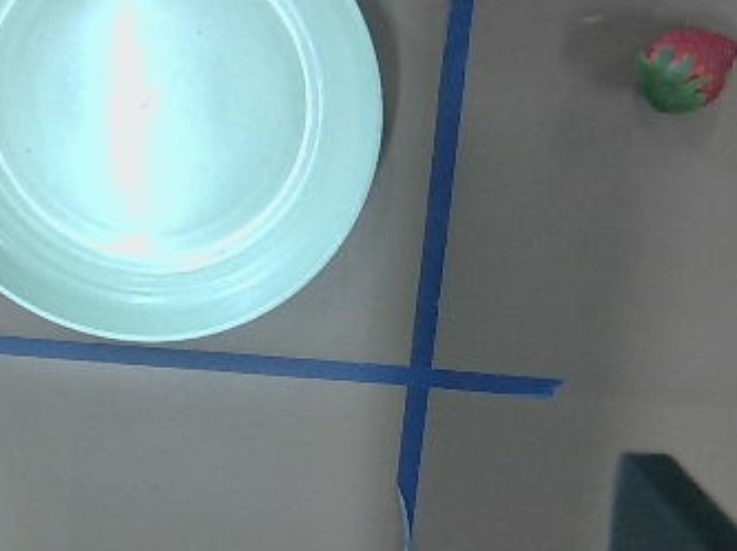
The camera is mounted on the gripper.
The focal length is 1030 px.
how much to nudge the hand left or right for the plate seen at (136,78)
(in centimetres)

left by 5.5 cm

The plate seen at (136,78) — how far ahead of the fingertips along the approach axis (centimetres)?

roughly 28.2 cm

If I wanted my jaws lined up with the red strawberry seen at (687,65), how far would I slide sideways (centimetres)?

right by 15.3 cm

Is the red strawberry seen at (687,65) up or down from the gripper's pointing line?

up

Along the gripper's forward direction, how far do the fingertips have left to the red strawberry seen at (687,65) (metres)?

roughly 0.241 m

